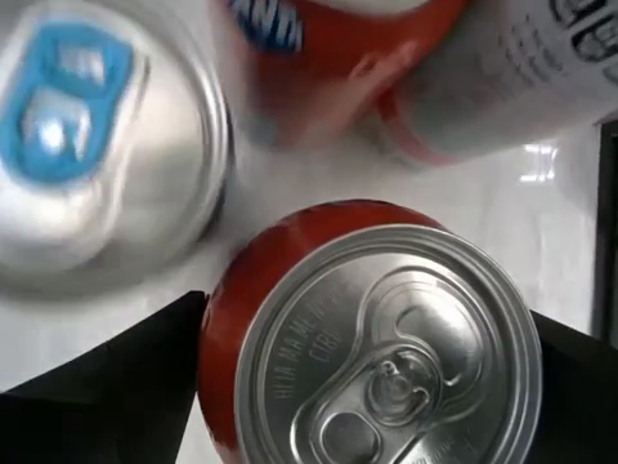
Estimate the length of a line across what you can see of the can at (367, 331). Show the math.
Real span: about 6.0 cm
Opposite edges: (202, 331), (534, 331)
Span in pixels = 534 - 202 = 332 px
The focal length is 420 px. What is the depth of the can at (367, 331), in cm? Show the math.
Distance = focal length * real span / span in pixels = 420 * 6.0 / 332 = 7.6 cm
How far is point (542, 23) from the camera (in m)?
0.085
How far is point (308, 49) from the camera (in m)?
0.088
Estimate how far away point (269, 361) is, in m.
0.069
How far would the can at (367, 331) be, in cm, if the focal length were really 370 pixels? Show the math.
Distance = focal length * real span / span in pixels = 370 * 6.0 / 332 = 6.7 cm
